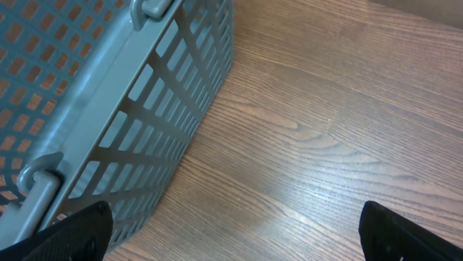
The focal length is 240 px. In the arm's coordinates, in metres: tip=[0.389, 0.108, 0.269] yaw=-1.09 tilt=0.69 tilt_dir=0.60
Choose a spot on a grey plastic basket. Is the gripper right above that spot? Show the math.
Grey plastic basket: pixel (114, 69)
Going straight down, the gripper lands at: (248, 194)
Offset right in the image ~ -0.067 m
Offset up in the image ~ 0.073 m
Image right, in the arm's axes = (cos(yaw), sin(yaw)) = (cos(-1.09), sin(-1.09)) = (0.462, -0.887)
Image up, in the arm's axes = (-sin(yaw), cos(yaw)) = (0.887, 0.462)
Move = offset right * image right + offset up * image up = -0.067 * (0.462, -0.887) + 0.073 * (0.887, 0.462) = (0.034, 0.093) m
New position = tip + move = (0.389, 0.108) + (0.034, 0.093) = (0.423, 0.201) m
Distance to move = sqrt(0.034**2 + 0.093**2) = 0.099 m
Lined up (within 0.02 m)? 0.099 >= 0.02, so no
